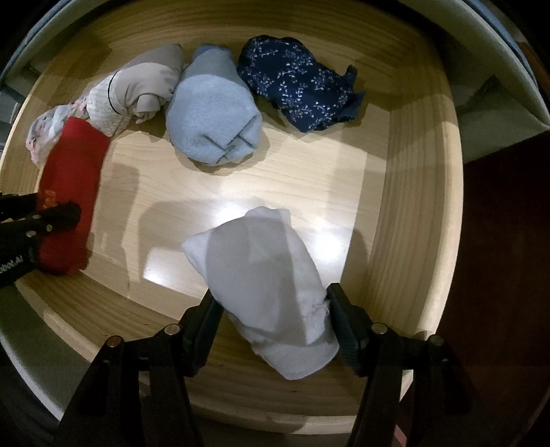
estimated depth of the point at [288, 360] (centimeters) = 8.9
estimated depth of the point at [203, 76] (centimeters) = 9.2
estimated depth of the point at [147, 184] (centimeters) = 14.3
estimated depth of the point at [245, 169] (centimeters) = 14.4
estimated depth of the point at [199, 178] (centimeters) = 14.4
